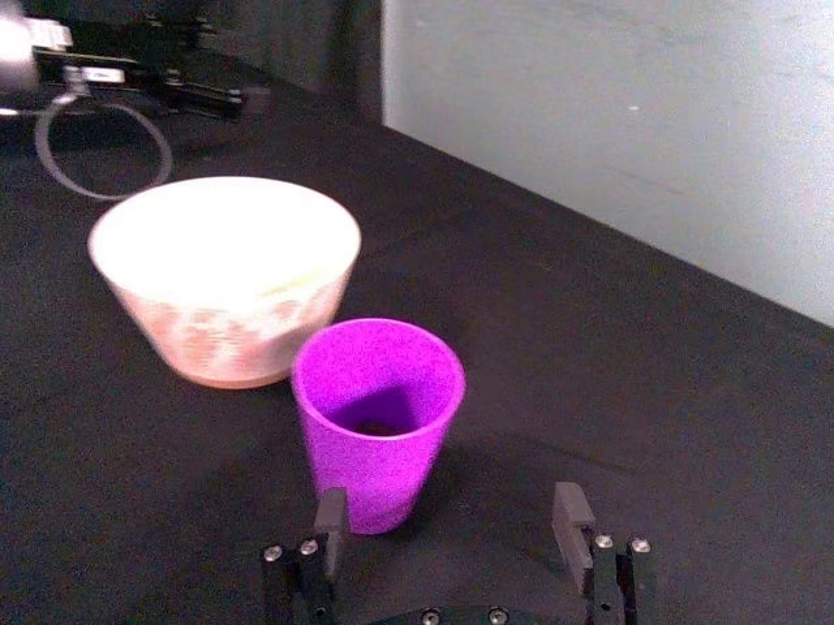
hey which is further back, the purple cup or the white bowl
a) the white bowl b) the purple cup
a)
